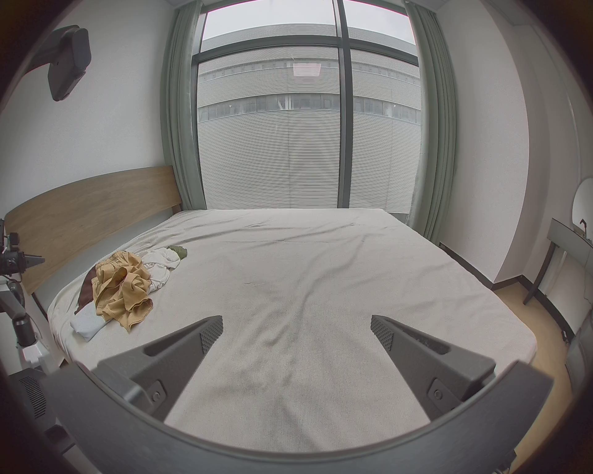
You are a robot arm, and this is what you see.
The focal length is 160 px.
Prompt: Can you estimate how far pixel (255, 173) is from pixel (199, 280), in cm?
Response: In the real scene, pixel (199, 280) and pixel (255, 173) are separated by 116.6 cm, point to point.

Prompt: For this image, determine the depth of pixel (216, 369). Use cm.
Response: The estimated depth of pixel (216, 369) from the camera is 24.7 cm.

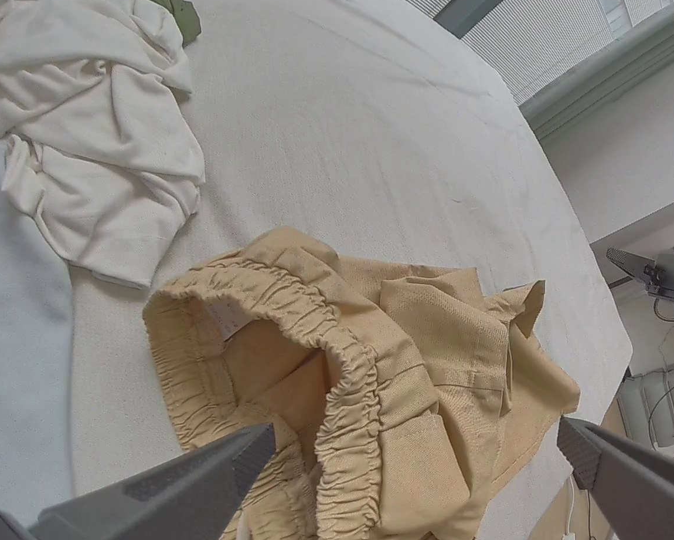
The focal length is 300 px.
Prompt: Can you estimate how far pixel (172, 409) is from pixel (592, 366), in cm?
Response: In the real scene, pixel (592, 366) and pixel (172, 409) are separated by 70.8 cm, point to point.

Prompt: For this image, determine the depth of pixel (504, 97). Use cm.
Response: The estimated depth of pixel (504, 97) from the camera is 99.3 cm.

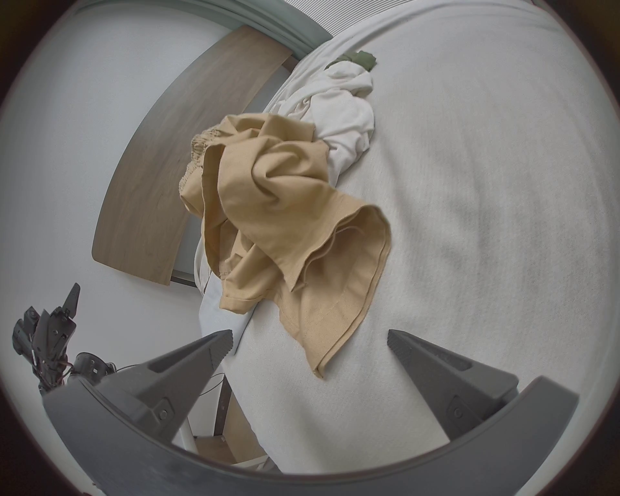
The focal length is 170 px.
Prompt: Can you estimate how far pixel (340, 178) is from pixel (195, 304), in cm?
Response: In the real scene, pixel (195, 304) and pixel (340, 178) are separated by 90.1 cm, point to point.

Prompt: For this image, determine the depth of pixel (291, 223). Use cm.
Response: The estimated depth of pixel (291, 223) from the camera is 13.0 cm.

